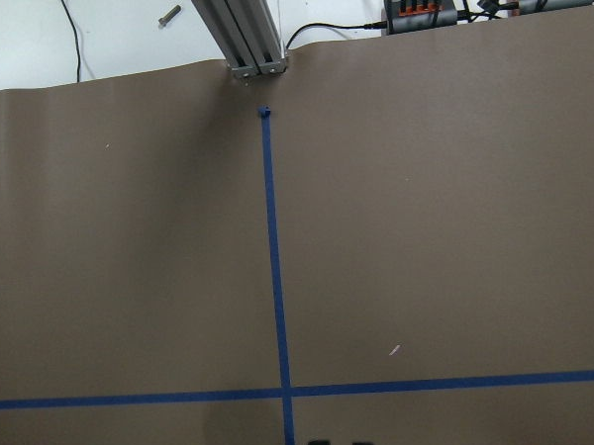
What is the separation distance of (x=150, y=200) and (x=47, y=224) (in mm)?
142

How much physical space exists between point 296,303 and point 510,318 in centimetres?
22.5

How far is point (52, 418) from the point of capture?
53.7cm

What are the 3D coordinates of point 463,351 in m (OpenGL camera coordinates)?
(0.173, -0.134, -0.474)

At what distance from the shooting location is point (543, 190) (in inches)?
19.19

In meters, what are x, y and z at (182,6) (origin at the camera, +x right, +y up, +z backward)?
(-0.181, 0.343, -0.727)

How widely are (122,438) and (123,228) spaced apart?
9.48 inches

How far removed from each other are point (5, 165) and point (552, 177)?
672 mm

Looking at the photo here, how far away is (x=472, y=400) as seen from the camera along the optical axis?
1.524ft

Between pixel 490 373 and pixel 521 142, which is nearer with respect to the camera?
pixel 490 373

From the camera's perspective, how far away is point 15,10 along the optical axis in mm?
789

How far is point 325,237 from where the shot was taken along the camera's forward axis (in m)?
0.519

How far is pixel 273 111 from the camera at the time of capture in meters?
0.557

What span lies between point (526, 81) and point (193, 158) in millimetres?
397

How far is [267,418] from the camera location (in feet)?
1.627

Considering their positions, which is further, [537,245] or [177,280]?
[177,280]

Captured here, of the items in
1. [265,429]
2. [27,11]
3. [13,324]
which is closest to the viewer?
[265,429]

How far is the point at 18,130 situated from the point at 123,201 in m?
0.190

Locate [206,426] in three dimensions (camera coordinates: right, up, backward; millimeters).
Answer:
(-99, -225, -506)

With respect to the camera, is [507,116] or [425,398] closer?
[425,398]

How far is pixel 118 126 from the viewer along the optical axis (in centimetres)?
59.0

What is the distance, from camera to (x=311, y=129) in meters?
0.545

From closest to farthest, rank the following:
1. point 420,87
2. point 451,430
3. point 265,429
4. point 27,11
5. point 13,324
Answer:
point 451,430
point 265,429
point 420,87
point 13,324
point 27,11
